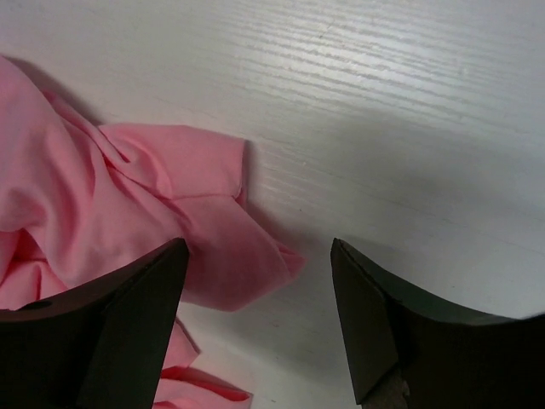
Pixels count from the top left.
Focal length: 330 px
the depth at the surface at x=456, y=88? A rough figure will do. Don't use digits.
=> fourteen centimetres
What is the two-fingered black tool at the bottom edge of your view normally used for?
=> Gripping and holding objects
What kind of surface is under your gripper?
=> It is a smooth, pale, slightly shiny flat surface, like a tabletop.
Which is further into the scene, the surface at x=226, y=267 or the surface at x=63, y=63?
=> the surface at x=63, y=63
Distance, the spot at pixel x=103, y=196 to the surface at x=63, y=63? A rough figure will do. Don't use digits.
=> nine centimetres
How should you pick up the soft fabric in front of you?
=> Close your fingers on a raised fold or loose corner and lift it gently.
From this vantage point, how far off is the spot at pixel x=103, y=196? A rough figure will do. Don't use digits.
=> fifteen centimetres
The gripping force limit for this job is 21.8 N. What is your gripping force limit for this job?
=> 21.8 N
